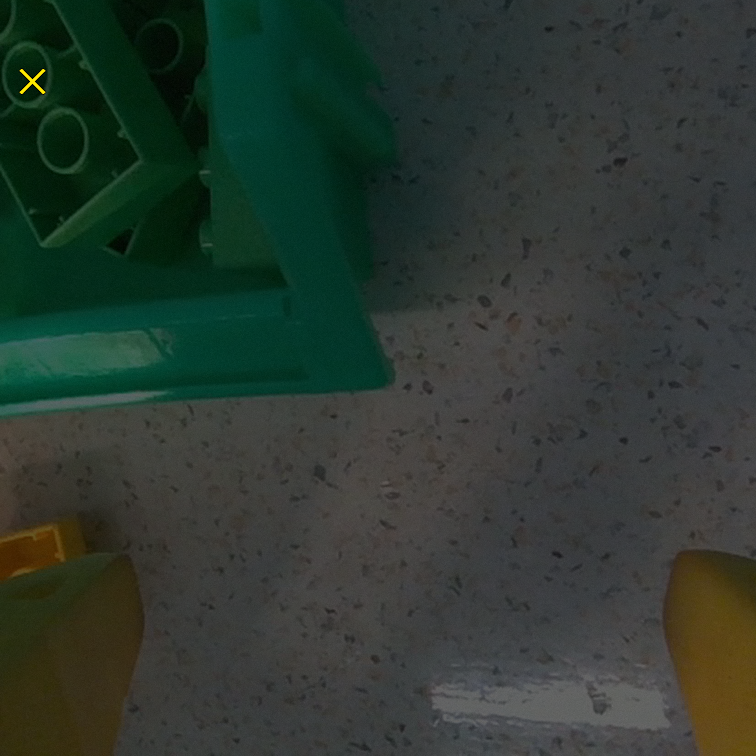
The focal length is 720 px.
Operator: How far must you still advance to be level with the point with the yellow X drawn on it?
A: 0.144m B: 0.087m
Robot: B
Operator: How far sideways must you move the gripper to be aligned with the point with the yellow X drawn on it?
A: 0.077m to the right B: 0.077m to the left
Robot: B
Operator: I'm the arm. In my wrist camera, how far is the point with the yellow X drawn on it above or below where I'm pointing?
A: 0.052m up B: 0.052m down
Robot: A
